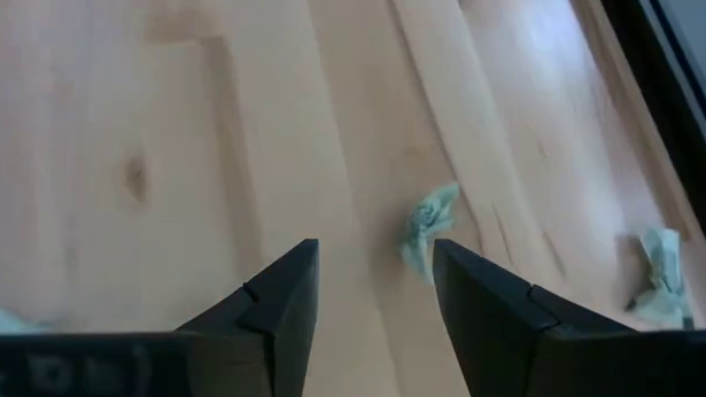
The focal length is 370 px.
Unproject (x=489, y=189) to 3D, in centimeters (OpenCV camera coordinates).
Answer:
(6.8, -0.4, 18.5)

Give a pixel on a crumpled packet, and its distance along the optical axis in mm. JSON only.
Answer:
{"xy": [426, 230], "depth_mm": 166}

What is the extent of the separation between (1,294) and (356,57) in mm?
181

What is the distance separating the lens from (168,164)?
0.532 ft

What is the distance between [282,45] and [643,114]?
8.12 inches

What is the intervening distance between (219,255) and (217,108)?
2.68 inches

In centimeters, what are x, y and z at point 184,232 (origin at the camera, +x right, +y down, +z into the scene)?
(-7.1, 1.4, 15.6)

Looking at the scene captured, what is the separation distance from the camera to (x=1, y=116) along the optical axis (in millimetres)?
155

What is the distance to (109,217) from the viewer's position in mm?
153

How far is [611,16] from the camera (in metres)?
0.227

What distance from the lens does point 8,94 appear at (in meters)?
0.158

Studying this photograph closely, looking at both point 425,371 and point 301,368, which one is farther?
point 425,371

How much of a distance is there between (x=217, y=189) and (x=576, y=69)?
0.681 ft

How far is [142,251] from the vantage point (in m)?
0.152

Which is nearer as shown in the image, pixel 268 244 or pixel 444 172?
pixel 268 244

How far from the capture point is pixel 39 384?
0.036m

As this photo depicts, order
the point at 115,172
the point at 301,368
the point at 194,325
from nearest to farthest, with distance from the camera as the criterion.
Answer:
1. the point at 194,325
2. the point at 301,368
3. the point at 115,172

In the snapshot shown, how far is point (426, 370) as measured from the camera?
6.26 inches
